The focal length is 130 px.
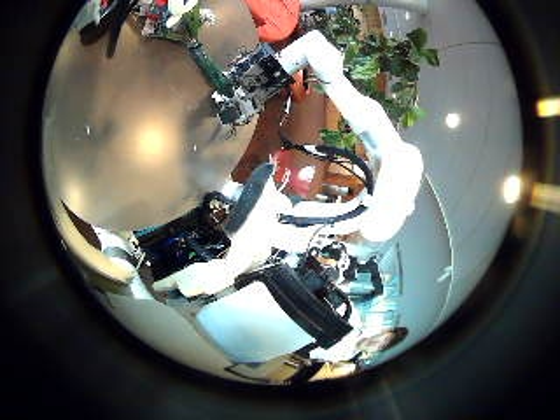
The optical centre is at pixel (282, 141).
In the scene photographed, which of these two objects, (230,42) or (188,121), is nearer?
(188,121)

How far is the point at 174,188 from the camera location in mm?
285

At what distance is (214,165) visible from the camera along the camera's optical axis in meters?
0.409

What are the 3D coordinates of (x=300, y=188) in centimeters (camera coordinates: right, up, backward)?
(20.9, -54.2, -150.9)

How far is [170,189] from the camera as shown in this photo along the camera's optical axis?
10.84 inches

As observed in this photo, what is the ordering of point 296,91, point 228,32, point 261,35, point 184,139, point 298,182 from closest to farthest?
point 184,139 < point 228,32 < point 261,35 < point 298,182 < point 296,91

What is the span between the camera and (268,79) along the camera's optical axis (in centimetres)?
37.4

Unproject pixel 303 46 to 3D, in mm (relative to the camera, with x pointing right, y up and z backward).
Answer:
(53, 239, -284)

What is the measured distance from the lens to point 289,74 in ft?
1.097

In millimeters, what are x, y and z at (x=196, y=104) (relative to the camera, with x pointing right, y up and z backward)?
(-247, 110, -334)

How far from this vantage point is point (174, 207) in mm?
280

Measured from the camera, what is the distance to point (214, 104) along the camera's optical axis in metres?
0.387

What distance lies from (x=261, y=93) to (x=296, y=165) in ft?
9.825

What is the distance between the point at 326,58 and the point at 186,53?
0.373 metres

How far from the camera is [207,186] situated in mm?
386

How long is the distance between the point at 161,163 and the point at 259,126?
1.613m

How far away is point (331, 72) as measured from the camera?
0.946 feet

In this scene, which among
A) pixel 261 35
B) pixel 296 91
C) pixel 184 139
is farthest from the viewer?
pixel 296 91

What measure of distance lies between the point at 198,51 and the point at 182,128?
0.708 feet

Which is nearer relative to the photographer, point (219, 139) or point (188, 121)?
point (188, 121)

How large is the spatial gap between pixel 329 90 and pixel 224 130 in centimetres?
35.7

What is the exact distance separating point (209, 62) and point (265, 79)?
0.177m
